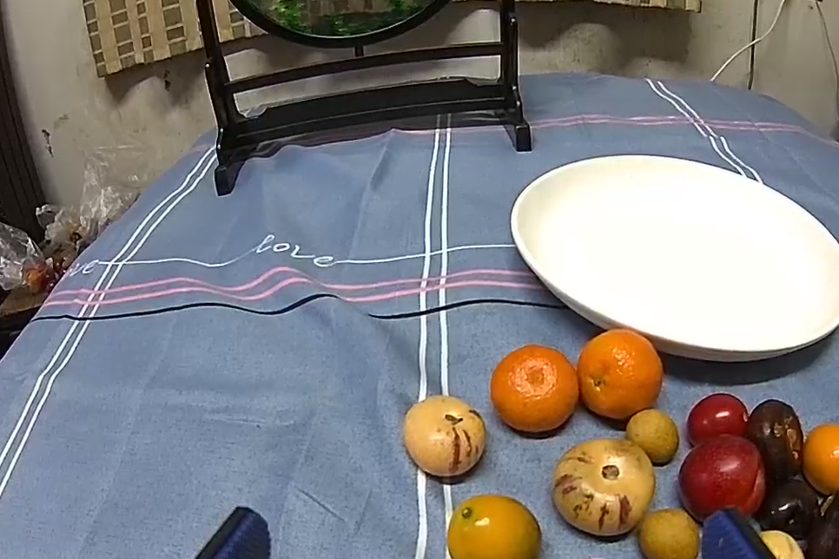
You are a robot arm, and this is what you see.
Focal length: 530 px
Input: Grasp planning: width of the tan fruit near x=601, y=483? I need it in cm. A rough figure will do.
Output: Roughly 4 cm
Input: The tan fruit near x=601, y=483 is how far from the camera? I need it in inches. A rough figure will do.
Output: Roughly 9 in
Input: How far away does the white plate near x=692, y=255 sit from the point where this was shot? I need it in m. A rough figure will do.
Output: Roughly 0.38 m
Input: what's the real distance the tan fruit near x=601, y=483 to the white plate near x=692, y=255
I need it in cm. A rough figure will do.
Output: Roughly 24 cm
